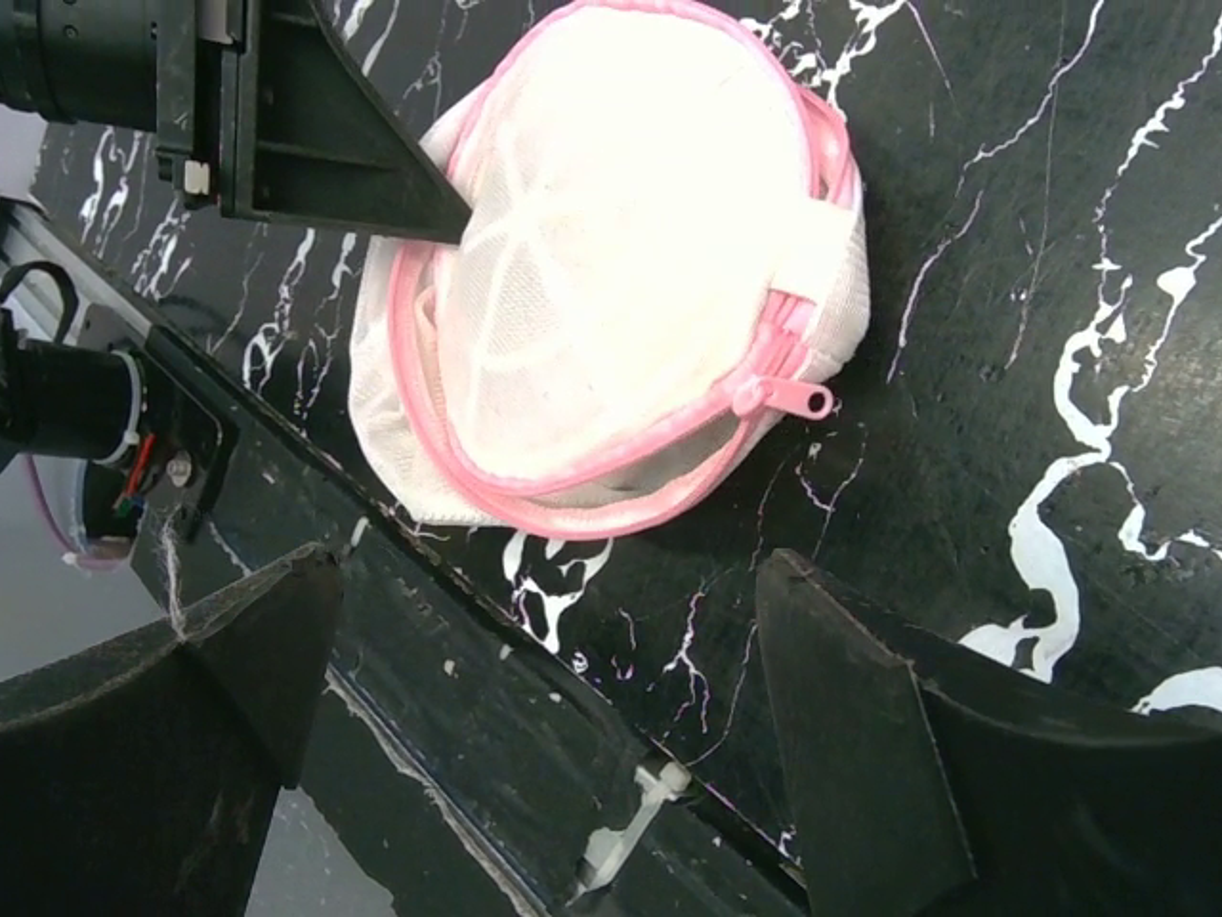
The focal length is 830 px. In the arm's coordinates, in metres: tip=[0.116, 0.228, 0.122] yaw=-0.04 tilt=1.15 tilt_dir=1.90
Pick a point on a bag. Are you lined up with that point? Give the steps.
Bag: at (592, 348)
Going straight down, the gripper lands at: (798, 572)
Offset right in the picture ≈ -0.035 m
Offset up in the picture ≈ 0.061 m
Picture right, in the arm's axes = (cos(yaw), sin(yaw)) = (cos(-0.04), sin(-0.04)) = (0.999, -0.040)
Picture up, in the arm's axes = (-sin(yaw), cos(yaw)) = (0.040, 0.999)
Move = offset right * picture right + offset up * picture up = -0.035 * (0.999, -0.040) + 0.061 * (0.040, 0.999) = (-0.033, 0.062) m
Target = tip + move = (0.116, 0.228) + (-0.033, 0.062) = (0.083, 0.290) m
Distance to move = sqrt((-0.033)^2 + 0.062^2) = 0.070 m
Lined up (within 0.02 m)? 0.070 >= 0.02, so no
